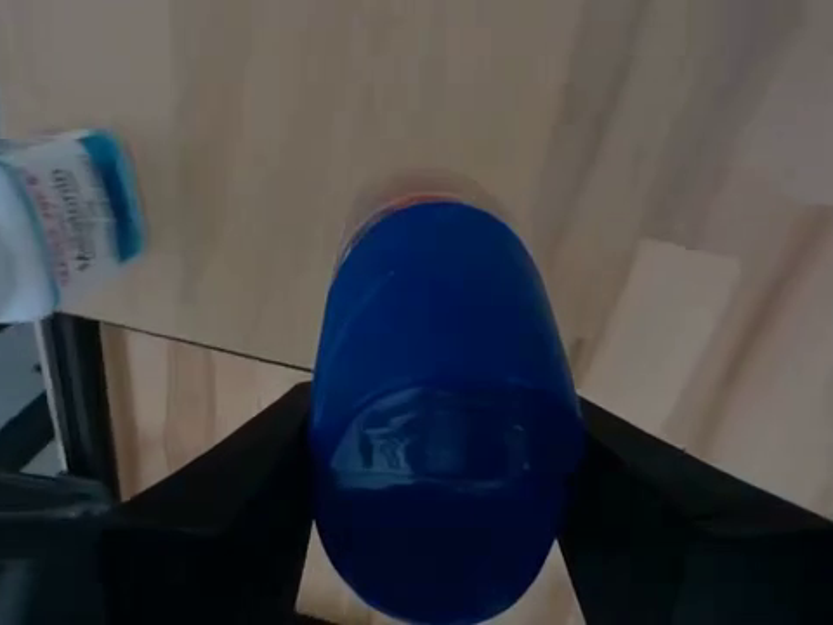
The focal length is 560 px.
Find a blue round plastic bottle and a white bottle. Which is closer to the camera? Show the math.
Blue round plastic bottle: pixel (446, 436), depth ≈ 7.6 cm
White bottle: pixel (0, 231), depth ≈ 15.0 cm
Depths: 7.6 < 15.0
Answer: blue round plastic bottle
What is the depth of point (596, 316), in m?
0.246
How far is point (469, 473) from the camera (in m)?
0.079
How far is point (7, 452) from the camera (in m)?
0.341
